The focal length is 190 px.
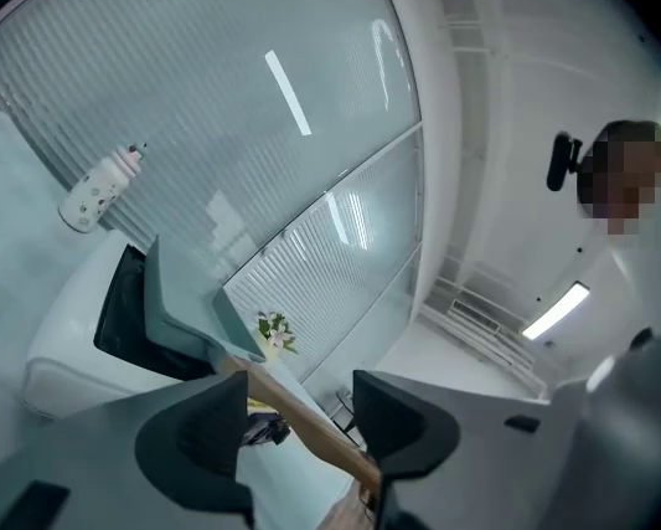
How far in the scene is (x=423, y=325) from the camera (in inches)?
128.43

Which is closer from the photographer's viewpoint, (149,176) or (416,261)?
(149,176)

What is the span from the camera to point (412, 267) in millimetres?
1978

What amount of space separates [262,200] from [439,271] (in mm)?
3285

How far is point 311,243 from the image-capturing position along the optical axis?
2.588ft

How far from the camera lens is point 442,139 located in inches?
52.15

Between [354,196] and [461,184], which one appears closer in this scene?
[354,196]

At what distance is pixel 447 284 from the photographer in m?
3.013

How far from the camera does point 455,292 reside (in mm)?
2959

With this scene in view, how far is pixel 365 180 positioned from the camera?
2.887 feet

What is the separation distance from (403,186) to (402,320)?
216.8cm

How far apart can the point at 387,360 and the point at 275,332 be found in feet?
10.063

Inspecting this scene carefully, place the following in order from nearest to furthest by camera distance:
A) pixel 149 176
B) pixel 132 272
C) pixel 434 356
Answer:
pixel 132 272
pixel 149 176
pixel 434 356

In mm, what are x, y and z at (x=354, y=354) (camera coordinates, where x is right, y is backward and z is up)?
(261, -1822, -920)

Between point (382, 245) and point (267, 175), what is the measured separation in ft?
3.000

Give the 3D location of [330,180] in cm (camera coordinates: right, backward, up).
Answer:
(0.5, -72.4, 33.7)

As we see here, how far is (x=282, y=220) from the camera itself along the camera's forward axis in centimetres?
64.0

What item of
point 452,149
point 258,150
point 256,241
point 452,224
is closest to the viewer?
point 258,150

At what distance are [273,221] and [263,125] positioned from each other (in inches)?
11.88

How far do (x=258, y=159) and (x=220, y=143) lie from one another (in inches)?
4.78

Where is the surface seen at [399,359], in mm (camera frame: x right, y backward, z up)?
(1241, -2973, -1606)

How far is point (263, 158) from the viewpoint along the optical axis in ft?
1.649
